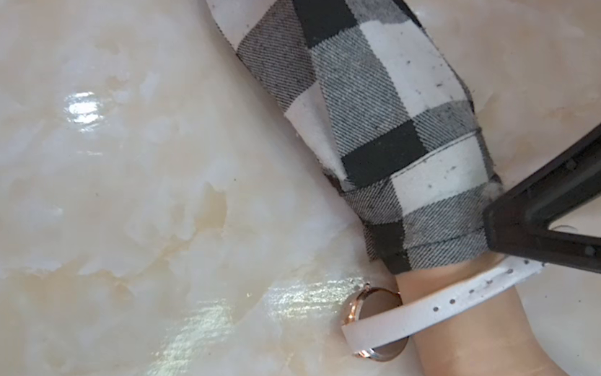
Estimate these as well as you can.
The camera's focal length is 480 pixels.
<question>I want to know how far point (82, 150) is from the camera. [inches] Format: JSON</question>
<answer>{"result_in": 8.8}</answer>
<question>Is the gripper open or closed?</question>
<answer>Can't tell; only part of it shows</answer>
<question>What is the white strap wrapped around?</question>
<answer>A person's wrist</answer>
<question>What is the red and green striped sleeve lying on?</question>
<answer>The sleeve is black, white and grey checked; it's over a shiny marbled surface</answer>
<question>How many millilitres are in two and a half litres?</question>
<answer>2,500 millilitres</answer>
